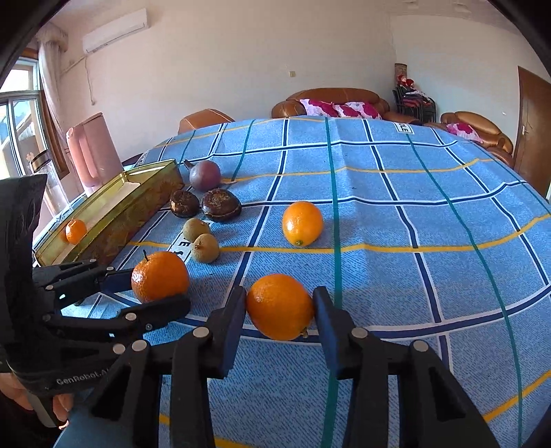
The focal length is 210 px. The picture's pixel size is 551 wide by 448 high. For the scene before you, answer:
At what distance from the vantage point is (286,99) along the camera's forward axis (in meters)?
2.387

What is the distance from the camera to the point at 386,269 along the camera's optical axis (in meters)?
0.153

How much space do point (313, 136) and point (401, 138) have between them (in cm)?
16.5

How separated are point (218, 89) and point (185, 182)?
7.861ft

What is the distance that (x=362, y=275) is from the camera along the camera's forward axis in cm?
15.0

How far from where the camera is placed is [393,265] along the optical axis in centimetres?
15.5

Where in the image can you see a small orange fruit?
(76, 231)

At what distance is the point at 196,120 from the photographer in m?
1.234

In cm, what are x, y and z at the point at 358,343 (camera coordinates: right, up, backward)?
(2.9, -3.9, -6.6)

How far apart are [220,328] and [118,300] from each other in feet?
0.524

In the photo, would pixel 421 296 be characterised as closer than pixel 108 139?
Yes

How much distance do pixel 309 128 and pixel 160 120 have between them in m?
2.396

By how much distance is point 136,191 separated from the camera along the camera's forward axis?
245 millimetres

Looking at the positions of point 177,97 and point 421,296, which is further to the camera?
point 177,97

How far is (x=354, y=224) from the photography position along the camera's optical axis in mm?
196

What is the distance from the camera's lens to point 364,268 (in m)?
0.154

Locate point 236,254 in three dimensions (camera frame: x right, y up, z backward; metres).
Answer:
(-0.038, -0.016, -0.190)

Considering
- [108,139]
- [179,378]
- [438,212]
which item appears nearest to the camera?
[179,378]

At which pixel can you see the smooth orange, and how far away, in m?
(279, 307), 0.102 m
